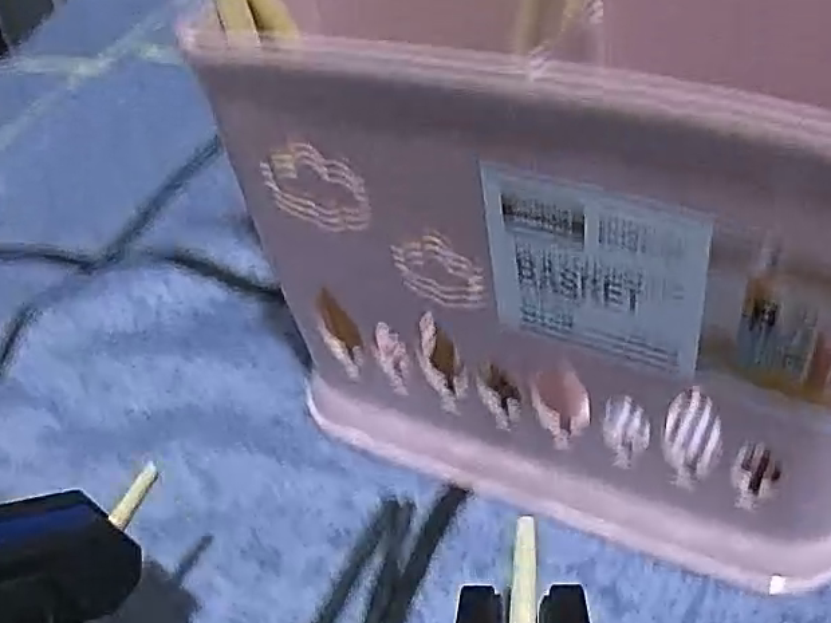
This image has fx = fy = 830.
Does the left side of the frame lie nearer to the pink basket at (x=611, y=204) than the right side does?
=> No.
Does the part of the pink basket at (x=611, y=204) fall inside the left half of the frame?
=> No.
